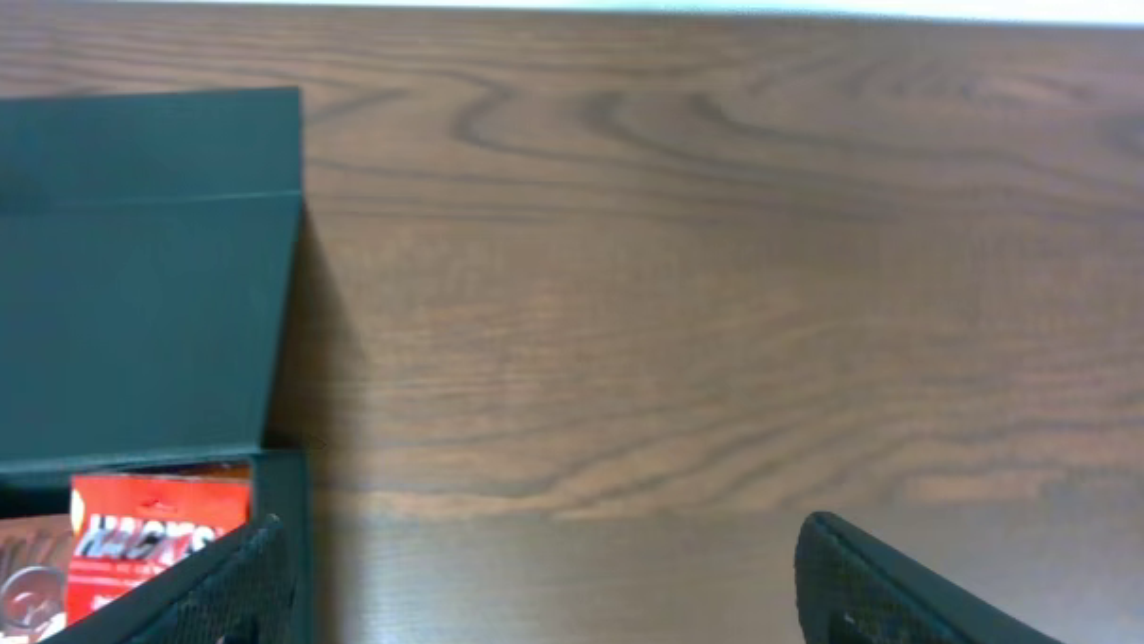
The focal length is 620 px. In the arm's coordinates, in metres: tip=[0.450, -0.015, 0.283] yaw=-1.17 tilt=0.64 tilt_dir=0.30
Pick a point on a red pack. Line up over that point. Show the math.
Red pack: pixel (148, 520)
Where the gripper would land: (502, 490)
Gap right in the picture ≈ -0.181 m
Gap up in the picture ≈ -0.014 m
Picture right, in the arm's axes = (cos(yaw), sin(yaw)) = (cos(-1.17), sin(-1.17)) = (0.390, -0.921)
Picture up, in the arm's axes = (-sin(yaw), cos(yaw)) = (0.921, 0.390)
Move = gap right · picture right + gap up · picture up = -0.181 · (0.390, -0.921) + (-0.014) · (0.921, 0.390) = (-0.083, 0.161) m
New position = tip + move = (0.450, -0.015) + (-0.083, 0.161) = (0.367, 0.146) m
Distance to move = √((-0.083)² + 0.161²) = 0.181 m
Already lined up (within 0.02 m)? 0.181 ≥ 0.02, so no
